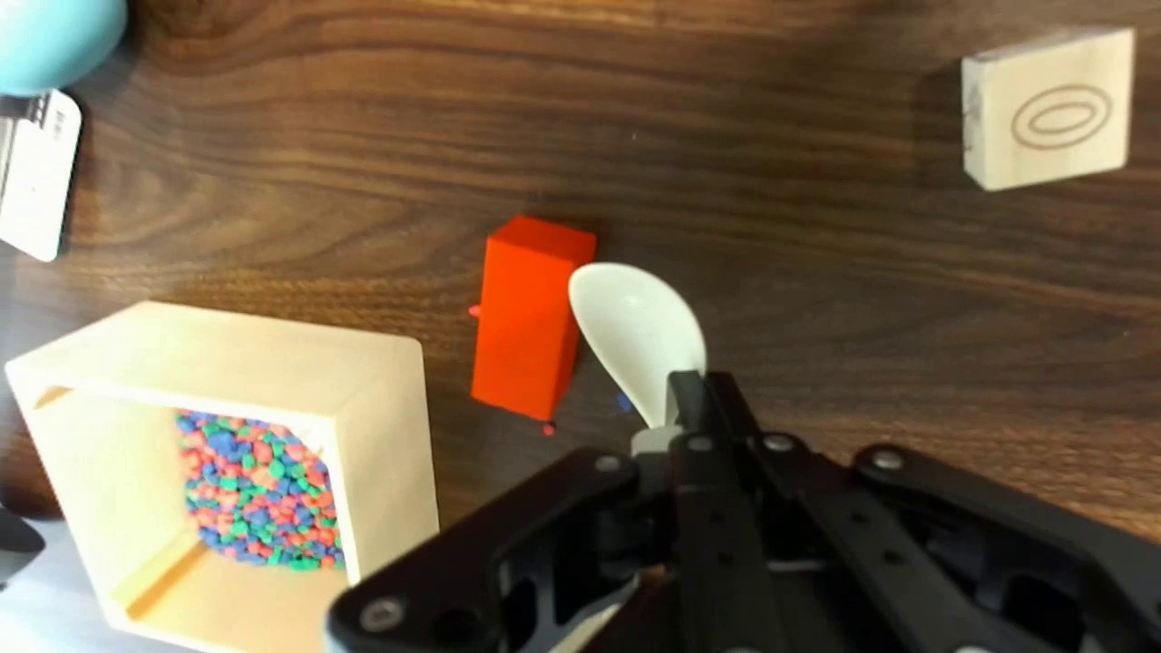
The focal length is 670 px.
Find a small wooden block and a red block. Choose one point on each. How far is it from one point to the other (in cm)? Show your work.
Small wooden block: at (1056, 112), depth ~ 16.0 cm
Red block: at (521, 326), depth ~ 21.0 cm
Gap across the image ~ 14.3 cm
Depth gap = 21.0 - 16.0 = 5.0 cm
Total distance = sqrt(gap across the image**2 + depth gap**2) = sqrt(14.3**2 + 5.0**2) = 15.1 cm
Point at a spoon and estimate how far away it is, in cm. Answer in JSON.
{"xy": [639, 326], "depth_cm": 18.0}
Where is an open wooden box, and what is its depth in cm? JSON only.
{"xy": [389, 444], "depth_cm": 24.5}
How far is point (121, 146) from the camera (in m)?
0.25
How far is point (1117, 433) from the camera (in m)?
0.21
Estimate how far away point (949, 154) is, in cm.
18.9
